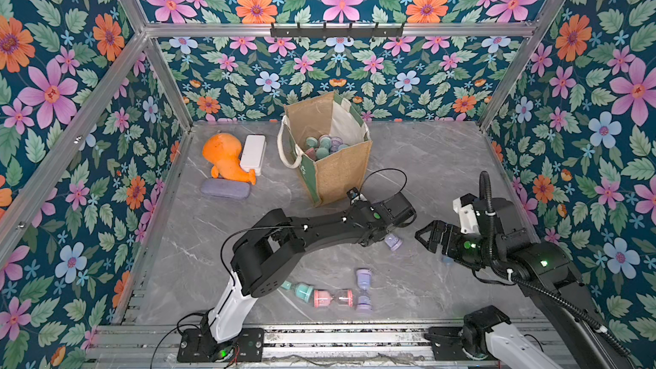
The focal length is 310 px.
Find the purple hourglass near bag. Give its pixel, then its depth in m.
(336, 141), 1.069 m
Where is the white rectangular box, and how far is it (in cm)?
(253, 149), 108.9 cm
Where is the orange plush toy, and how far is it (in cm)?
(222, 150), 104.1 cm
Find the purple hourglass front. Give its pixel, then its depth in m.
(364, 275), 0.840 m
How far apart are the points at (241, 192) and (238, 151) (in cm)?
15.7
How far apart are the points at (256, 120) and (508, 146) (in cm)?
96.2
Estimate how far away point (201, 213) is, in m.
0.990
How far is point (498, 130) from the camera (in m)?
1.181
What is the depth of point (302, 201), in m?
1.012
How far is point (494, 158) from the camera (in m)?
1.183
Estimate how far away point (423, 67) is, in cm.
108.1
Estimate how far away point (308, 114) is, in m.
1.002
